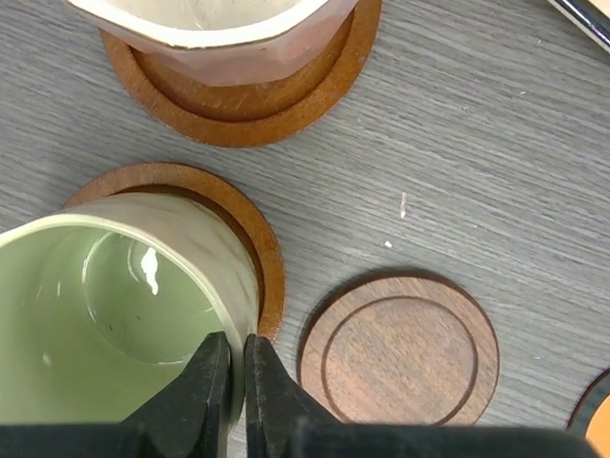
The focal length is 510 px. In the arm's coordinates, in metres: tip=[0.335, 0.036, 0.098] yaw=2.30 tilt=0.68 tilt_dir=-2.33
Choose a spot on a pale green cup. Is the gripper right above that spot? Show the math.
Pale green cup: at (91, 295)
Where the gripper would land: (247, 289)
Offset right in the image ≈ -0.062 m
Offset up in the image ≈ 0.002 m
Image right, in the arm's axes = (cos(yaw), sin(yaw)) = (cos(2.30), sin(2.30)) = (-0.666, 0.746)
Image up, in the arm's axes = (-sin(yaw), cos(yaw)) = (-0.746, -0.666)
Move = offset right · image right + offset up · image up = -0.062 · (-0.666, 0.746) + 0.002 · (-0.746, -0.666) = (0.040, -0.048) m
New position = tip + move = (0.335, 0.036) + (0.040, -0.048) = (0.375, -0.012) m
Distance to move = √(0.040² + (-0.048)²) = 0.062 m
Lined up (within 0.02 m)? 0.062 ≥ 0.02, so no
